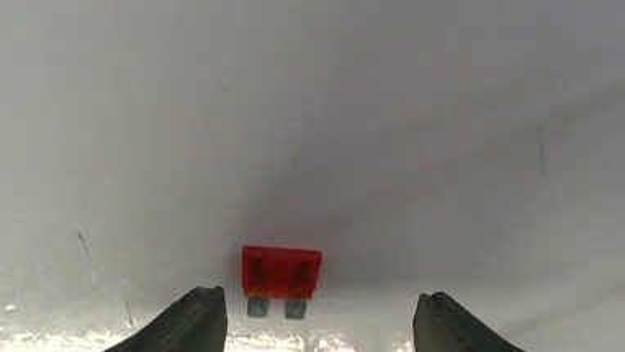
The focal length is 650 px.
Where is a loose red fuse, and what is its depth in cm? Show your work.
Pixel: (280, 275)
Endpoints: (241, 280), (316, 285)
Span in the image = sqrt((316 - 241)^2 + (285 - 280)^2) = 75 px
Physical span: about 1.8 cm
Depth = focal length * physical span / span in the image = 650 * 1.8 / 75 = 15.6 cm
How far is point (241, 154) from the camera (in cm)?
14.8
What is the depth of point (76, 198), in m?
0.148
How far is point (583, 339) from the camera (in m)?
0.172
